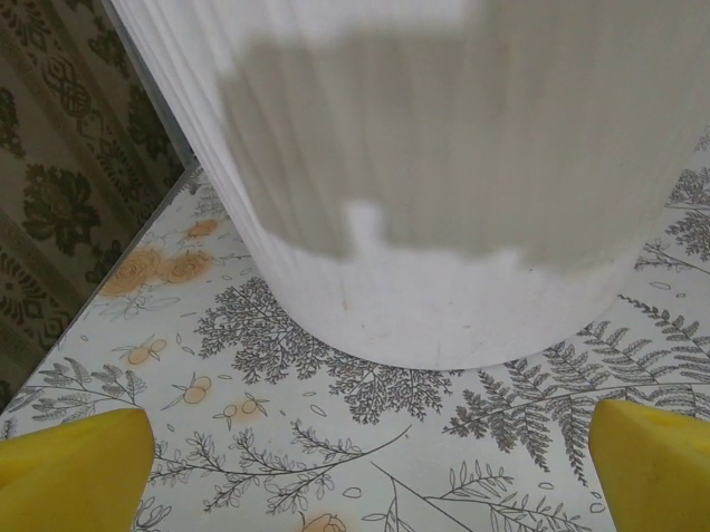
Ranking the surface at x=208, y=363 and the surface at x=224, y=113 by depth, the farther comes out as the surface at x=208, y=363.
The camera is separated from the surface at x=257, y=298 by 25.1 centimeters.
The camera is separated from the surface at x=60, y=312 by 32.9 centimeters.
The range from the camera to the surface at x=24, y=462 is 7.2 centimeters.
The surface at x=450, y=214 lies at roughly 12.5 centimeters from the camera.
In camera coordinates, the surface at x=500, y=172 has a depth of 11.1 centimeters.
